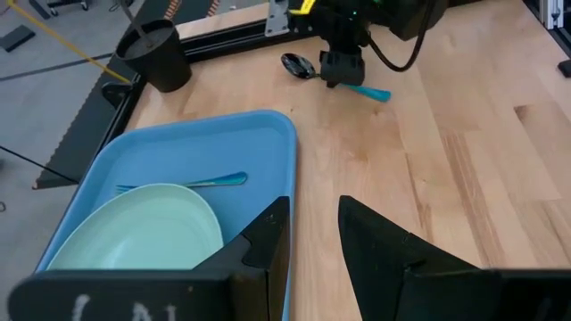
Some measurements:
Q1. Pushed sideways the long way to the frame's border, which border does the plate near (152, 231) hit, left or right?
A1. right

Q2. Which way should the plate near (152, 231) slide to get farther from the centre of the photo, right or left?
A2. left

